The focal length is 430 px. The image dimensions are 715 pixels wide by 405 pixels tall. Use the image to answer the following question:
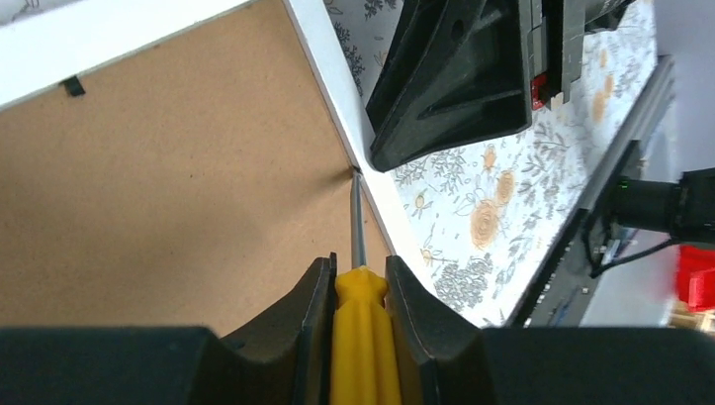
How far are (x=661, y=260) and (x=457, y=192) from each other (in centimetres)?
70.6

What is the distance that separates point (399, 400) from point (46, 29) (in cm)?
14.2

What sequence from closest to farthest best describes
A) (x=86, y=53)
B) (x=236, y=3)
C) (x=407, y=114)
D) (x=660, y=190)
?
(x=86, y=53) < (x=236, y=3) < (x=407, y=114) < (x=660, y=190)

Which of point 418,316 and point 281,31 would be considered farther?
point 281,31

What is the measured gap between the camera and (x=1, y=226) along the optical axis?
127 millimetres

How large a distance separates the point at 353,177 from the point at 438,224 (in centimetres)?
11.3

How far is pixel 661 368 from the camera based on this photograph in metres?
0.031

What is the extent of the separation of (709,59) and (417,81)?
724 millimetres

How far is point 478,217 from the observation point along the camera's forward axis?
1.120 ft

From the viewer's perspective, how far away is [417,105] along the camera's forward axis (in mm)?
194

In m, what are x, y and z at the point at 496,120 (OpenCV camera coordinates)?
(0.069, -0.040, 0.208)

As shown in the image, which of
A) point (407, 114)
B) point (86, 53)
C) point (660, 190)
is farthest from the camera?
point (660, 190)

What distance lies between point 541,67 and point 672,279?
3.122 feet

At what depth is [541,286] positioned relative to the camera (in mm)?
447

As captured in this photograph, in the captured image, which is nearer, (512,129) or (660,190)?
(512,129)

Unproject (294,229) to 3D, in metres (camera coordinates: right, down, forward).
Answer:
(-0.029, 0.012, 0.198)

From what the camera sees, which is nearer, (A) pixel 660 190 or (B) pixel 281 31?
(B) pixel 281 31

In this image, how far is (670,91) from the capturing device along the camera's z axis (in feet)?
2.292

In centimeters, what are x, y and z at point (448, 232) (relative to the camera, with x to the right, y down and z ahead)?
(6.8, 2.2, 31.6)

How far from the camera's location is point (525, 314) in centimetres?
42.7

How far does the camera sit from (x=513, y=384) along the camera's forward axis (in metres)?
0.035

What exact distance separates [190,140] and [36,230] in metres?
0.056

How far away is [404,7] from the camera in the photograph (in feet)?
0.660
